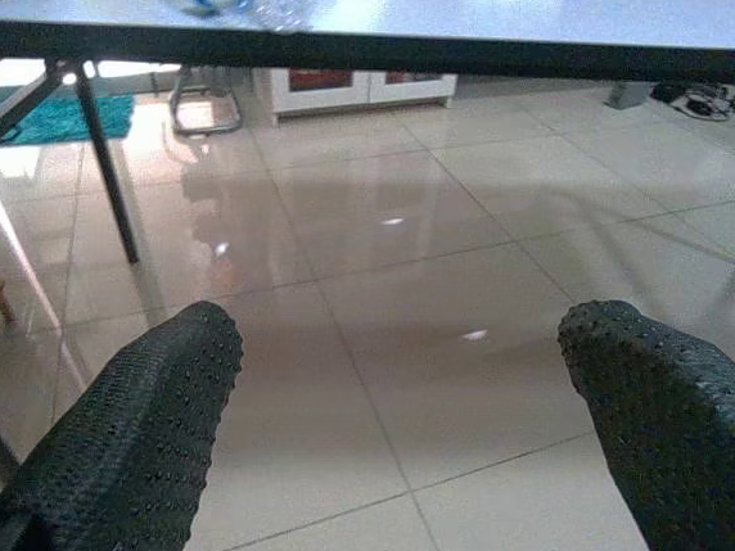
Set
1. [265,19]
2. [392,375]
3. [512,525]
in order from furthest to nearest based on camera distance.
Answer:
[392,375] > [512,525] > [265,19]

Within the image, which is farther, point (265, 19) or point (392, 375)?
point (392, 375)

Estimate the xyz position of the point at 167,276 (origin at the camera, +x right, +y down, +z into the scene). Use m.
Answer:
(-0.408, 0.003, 1.056)

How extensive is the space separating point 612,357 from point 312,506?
2.377 ft

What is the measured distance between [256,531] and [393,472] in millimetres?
211

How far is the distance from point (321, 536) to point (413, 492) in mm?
144

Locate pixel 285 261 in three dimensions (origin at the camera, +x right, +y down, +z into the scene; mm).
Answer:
(-173, -29, 1104)

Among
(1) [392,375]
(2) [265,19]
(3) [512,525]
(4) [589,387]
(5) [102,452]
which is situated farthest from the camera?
(1) [392,375]

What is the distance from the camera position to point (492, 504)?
746mm

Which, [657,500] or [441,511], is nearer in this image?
[657,500]

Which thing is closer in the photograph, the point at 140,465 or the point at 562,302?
the point at 140,465

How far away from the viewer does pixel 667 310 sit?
105.4 centimetres

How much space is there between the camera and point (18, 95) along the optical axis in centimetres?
71.5

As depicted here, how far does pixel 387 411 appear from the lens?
848mm

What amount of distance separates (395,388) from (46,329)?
0.644 meters

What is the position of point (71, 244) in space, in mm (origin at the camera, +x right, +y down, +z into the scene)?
(-644, -67, 1119)

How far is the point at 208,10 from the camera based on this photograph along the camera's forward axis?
328 millimetres

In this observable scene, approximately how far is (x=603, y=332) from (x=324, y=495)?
2.392 ft

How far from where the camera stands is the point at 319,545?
69.0 cm

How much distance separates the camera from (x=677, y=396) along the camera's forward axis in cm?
6.9

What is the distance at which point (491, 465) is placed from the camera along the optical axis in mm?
790

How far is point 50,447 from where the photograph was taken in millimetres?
60

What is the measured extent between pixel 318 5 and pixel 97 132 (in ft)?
2.307
